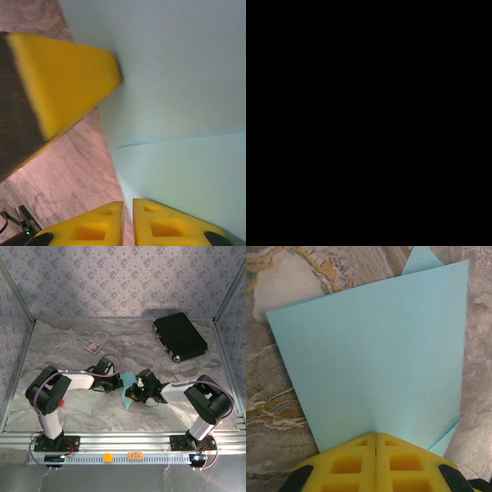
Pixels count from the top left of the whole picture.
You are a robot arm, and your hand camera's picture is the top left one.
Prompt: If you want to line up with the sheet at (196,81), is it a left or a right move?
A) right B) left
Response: A

